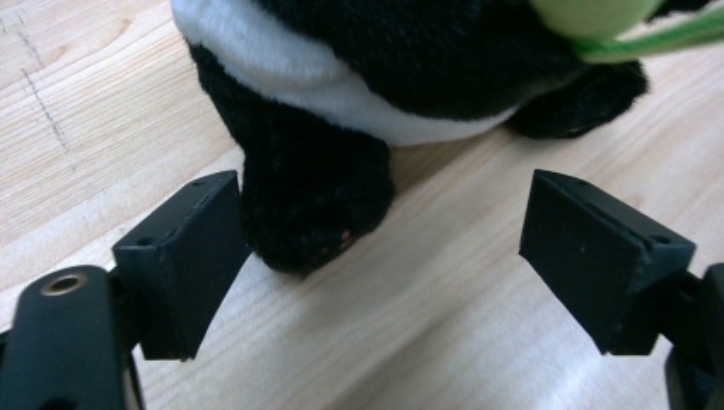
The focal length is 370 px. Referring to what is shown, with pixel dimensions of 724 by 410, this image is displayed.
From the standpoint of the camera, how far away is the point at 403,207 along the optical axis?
14.3cm

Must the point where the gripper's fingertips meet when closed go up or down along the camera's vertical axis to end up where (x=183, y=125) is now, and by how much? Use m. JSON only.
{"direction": "up", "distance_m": 0.030}

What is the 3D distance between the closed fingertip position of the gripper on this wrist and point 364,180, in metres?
0.010

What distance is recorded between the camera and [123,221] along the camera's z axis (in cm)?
14.1

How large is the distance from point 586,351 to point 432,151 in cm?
9.0

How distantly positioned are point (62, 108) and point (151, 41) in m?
0.052

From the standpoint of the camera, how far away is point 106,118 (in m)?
0.163

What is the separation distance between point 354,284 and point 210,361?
5.2 centimetres

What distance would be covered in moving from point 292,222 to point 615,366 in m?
0.112

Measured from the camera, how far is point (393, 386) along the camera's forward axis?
11.5cm

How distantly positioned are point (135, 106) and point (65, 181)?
0.043 metres

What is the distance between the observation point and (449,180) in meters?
0.149

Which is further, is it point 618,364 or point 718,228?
point 718,228

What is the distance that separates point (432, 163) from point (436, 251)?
3.8 centimetres

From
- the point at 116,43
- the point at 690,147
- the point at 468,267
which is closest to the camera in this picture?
the point at 468,267

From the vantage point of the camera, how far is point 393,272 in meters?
0.132

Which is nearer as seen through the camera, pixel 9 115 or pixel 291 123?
pixel 291 123

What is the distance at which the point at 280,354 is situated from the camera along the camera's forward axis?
0.120 metres

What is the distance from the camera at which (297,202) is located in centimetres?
11.3

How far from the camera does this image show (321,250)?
113 millimetres

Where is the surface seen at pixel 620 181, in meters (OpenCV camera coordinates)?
(0.104, -0.009, 0.148)

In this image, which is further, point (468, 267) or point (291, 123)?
point (468, 267)

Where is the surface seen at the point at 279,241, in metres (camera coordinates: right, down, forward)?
(-0.025, 0.011, 0.110)

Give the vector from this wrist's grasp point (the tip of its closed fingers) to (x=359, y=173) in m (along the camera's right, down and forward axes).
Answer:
(-0.006, -0.005, 0.008)

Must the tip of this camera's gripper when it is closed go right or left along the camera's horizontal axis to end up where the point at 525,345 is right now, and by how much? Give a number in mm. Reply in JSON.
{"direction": "right", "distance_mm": 49}

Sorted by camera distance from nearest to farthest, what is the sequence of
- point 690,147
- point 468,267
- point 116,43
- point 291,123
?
point 291,123
point 468,267
point 690,147
point 116,43

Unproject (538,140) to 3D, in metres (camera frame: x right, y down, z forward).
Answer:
(0.075, -0.027, 0.157)
